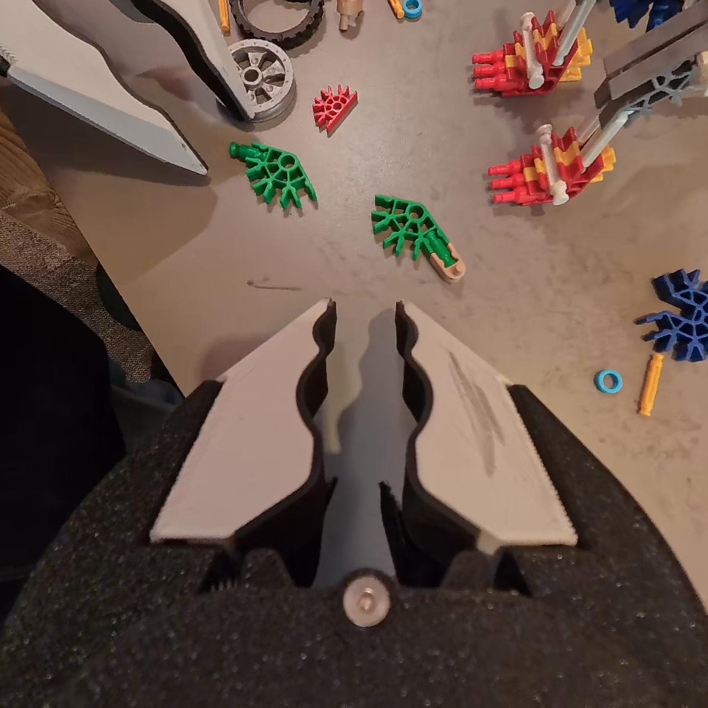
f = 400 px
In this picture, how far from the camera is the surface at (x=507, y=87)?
Maybe 17.4 centimetres.

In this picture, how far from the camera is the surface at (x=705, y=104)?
Maybe 17.3 centimetres.

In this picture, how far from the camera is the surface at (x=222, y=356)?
Maybe 17.0 centimetres.

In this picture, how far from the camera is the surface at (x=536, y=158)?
Maybe 15.8 centimetres.

